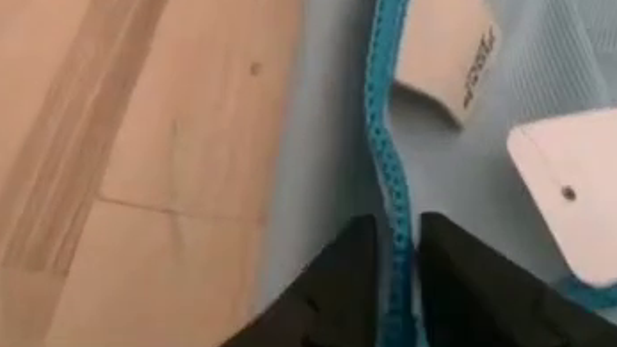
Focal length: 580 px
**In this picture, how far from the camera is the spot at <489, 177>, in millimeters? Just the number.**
132

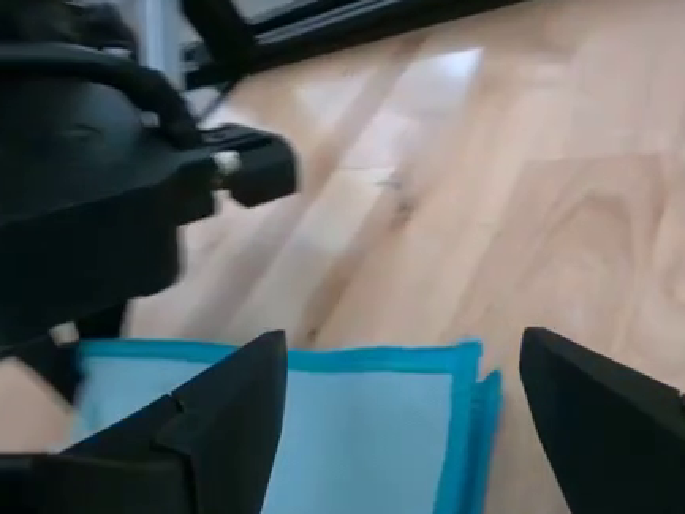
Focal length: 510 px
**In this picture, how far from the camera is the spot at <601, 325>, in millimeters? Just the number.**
129

